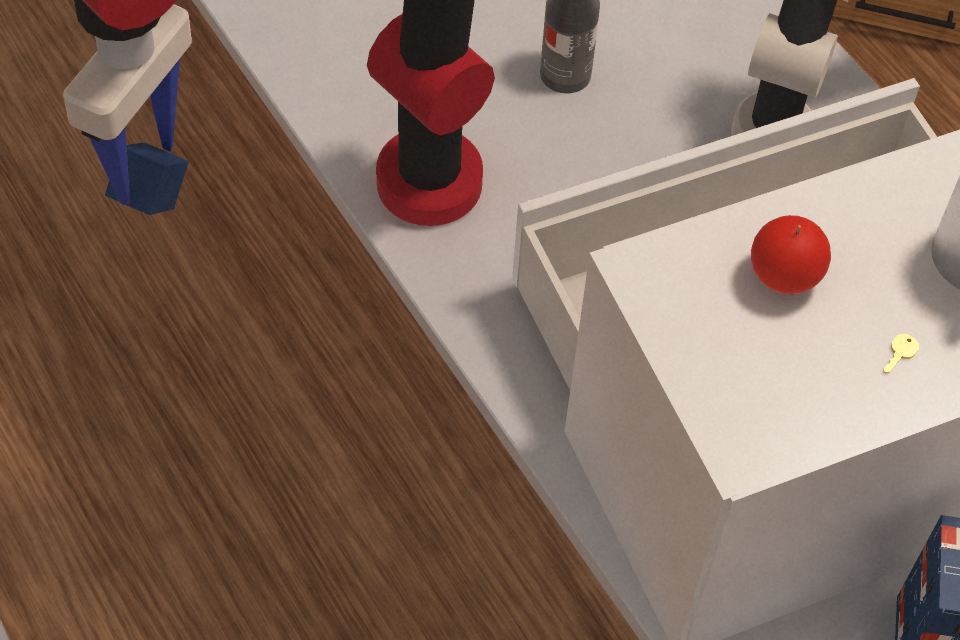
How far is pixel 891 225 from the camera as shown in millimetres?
1597

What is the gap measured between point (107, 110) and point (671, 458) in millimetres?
550

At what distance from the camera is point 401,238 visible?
1961mm

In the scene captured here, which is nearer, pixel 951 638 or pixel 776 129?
pixel 951 638

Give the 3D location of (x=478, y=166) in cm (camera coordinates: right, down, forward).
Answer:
(-0.2, -16.8, 197.3)

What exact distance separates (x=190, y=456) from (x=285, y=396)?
0.169 m

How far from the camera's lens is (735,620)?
1.688 m

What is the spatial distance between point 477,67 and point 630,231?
0.803 feet

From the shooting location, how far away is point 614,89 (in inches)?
82.05

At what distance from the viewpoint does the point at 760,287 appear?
61.28 inches

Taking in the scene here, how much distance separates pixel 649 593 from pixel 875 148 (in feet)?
1.868

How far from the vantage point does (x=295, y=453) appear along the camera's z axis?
2662mm

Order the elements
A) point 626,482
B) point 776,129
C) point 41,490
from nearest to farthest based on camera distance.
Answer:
point 626,482 → point 776,129 → point 41,490

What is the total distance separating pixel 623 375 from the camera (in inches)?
62.58

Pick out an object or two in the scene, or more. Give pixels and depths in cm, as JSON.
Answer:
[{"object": "key", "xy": [902, 350], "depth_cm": 152.2}]

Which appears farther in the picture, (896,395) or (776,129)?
(776,129)

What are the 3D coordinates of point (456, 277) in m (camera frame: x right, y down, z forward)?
(-0.025, -0.046, 1.935)

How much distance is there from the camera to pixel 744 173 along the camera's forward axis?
6.206 ft
